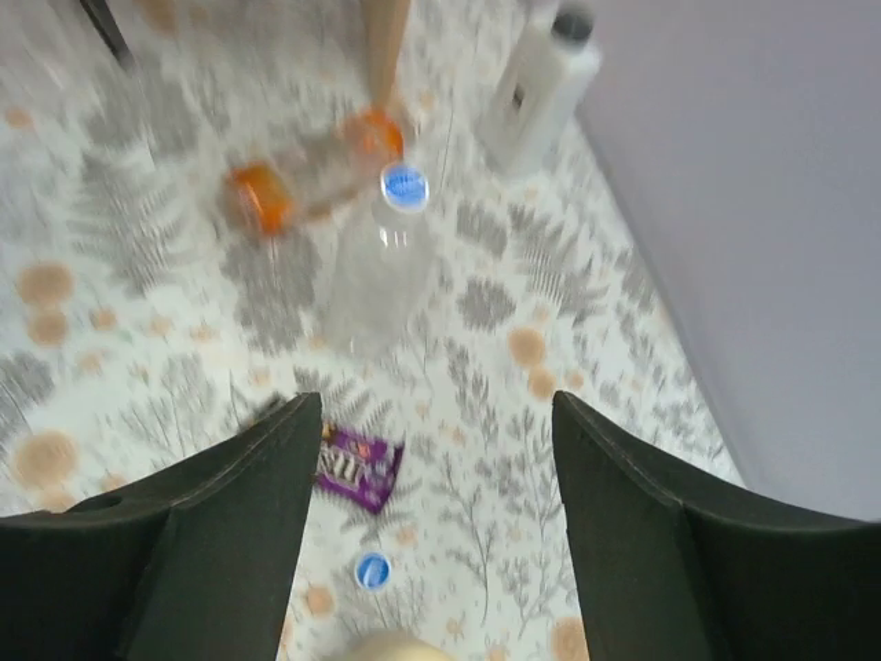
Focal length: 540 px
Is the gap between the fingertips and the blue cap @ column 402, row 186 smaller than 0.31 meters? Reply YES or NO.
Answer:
YES
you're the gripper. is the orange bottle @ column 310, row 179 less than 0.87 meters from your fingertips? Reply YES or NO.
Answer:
YES
